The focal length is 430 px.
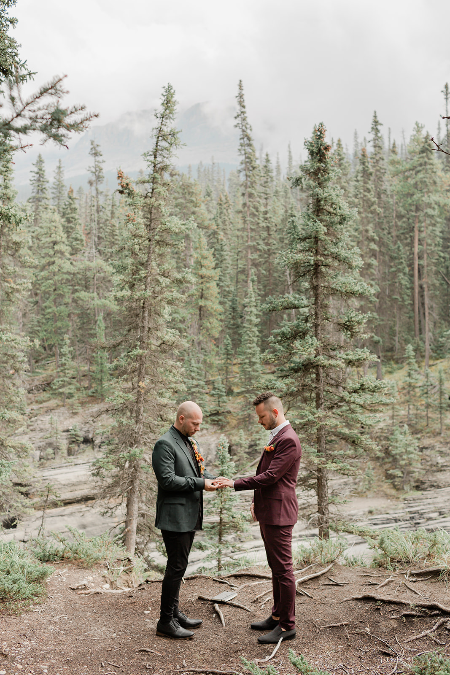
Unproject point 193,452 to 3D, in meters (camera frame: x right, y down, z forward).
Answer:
(-0.32, 1.15, 4.29)

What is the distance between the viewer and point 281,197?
62.0 m

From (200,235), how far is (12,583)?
29.6 m

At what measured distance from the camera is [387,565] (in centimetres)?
551

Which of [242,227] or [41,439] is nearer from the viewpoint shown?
[41,439]

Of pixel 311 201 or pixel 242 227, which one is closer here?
pixel 311 201

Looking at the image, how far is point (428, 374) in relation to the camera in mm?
27594

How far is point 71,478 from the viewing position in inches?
947

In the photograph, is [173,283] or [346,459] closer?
[346,459]

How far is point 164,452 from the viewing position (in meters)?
3.93

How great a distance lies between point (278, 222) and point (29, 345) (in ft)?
110

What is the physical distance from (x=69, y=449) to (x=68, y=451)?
14 centimetres

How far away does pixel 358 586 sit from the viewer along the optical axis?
493cm

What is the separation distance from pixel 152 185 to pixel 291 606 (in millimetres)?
12635

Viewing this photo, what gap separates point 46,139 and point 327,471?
9483 mm

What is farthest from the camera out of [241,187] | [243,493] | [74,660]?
[241,187]

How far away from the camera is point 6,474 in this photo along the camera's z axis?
381 inches

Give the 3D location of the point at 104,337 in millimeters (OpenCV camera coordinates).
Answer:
(-9724, -17, 34531)

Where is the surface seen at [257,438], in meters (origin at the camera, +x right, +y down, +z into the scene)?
(1.82, 5.72, 24.38)

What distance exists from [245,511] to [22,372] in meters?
10.4

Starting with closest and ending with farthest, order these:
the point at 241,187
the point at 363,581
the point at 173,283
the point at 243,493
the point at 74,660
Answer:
the point at 74,660 < the point at 363,581 < the point at 173,283 < the point at 243,493 < the point at 241,187

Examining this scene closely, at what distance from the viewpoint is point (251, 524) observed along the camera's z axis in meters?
20.6

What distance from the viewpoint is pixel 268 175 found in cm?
4659
